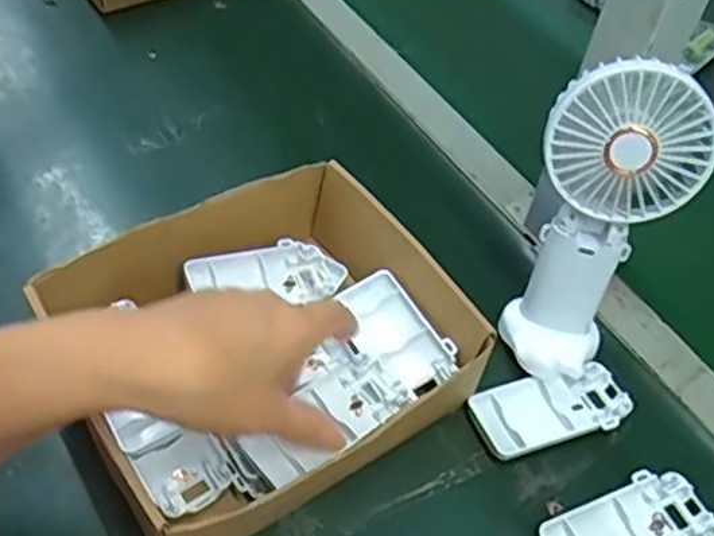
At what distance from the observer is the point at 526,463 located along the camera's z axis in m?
0.46

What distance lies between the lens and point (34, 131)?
2.049 ft

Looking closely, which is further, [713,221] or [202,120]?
[713,221]

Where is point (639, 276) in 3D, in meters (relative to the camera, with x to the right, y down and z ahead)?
(0.310, 0.010, 0.852)

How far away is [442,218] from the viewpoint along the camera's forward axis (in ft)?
2.25

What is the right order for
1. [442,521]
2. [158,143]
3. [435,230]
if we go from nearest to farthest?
[442,521] < [158,143] < [435,230]

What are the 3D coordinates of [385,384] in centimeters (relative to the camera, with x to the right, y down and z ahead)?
(1.7, 6.8, 44.6)

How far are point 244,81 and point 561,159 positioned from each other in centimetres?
33.8

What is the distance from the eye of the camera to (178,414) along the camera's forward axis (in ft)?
1.10

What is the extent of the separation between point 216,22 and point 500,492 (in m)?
0.50

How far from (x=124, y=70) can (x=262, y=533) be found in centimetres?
45.6

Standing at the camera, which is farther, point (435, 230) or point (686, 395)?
point (435, 230)

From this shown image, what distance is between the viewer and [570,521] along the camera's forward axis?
1.392ft

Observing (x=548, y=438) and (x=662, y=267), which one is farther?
(x=662, y=267)

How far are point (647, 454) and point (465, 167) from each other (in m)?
0.26

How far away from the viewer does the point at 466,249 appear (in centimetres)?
69.0

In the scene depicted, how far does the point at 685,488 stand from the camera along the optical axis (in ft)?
1.45

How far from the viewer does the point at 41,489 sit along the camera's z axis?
452mm

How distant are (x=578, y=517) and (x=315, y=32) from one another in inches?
18.27

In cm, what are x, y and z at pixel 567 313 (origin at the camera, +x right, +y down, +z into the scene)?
(13.3, 2.8, 48.6)

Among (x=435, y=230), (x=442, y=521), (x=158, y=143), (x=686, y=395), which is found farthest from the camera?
(x=435, y=230)

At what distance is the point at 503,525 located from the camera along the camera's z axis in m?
0.43

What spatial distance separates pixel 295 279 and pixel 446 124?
0.673 feet
